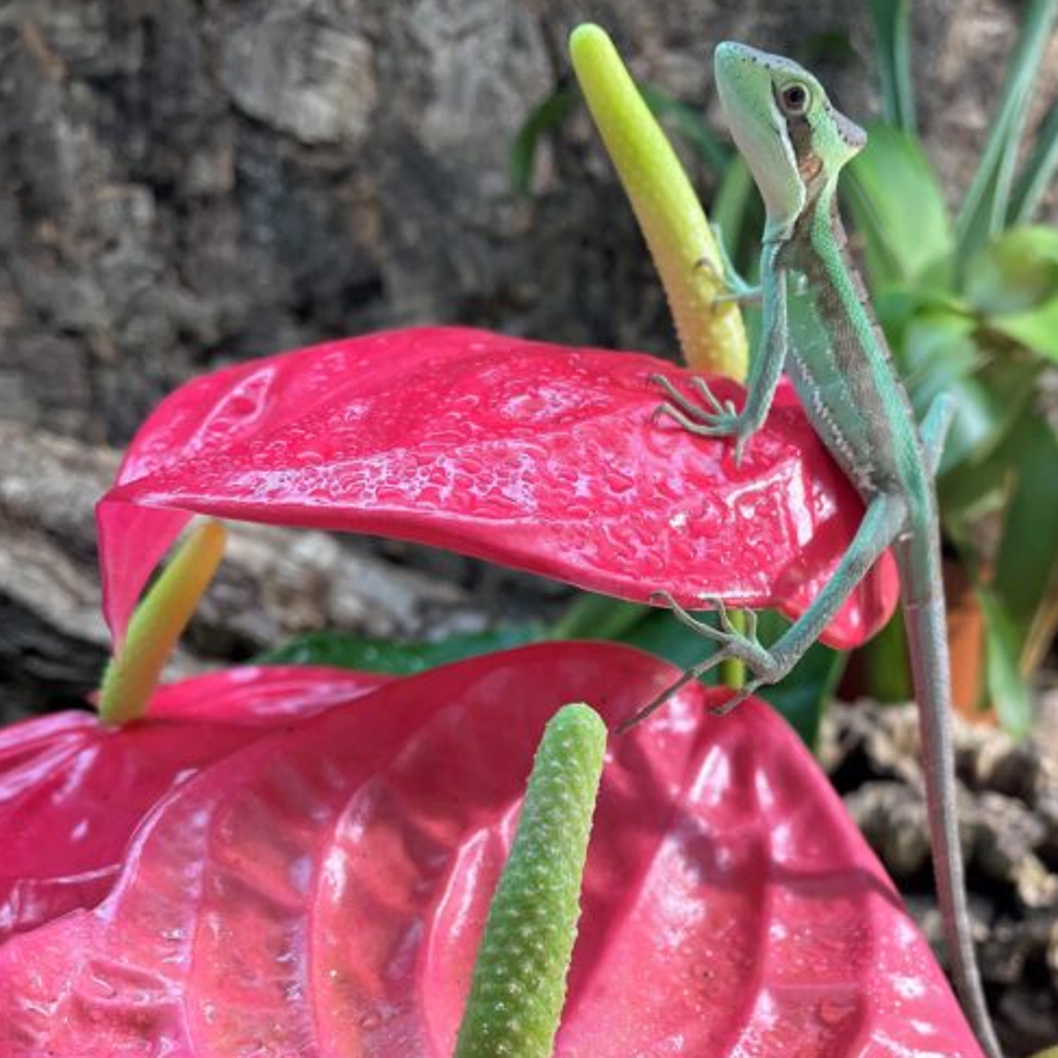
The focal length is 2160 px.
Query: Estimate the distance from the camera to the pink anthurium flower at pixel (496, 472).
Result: around 17.8 cm
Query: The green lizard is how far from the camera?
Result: around 21.9 cm
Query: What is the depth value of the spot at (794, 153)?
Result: around 23.6 cm
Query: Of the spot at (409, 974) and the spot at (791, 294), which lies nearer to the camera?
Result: the spot at (409, 974)
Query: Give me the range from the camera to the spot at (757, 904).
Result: around 20.0 cm
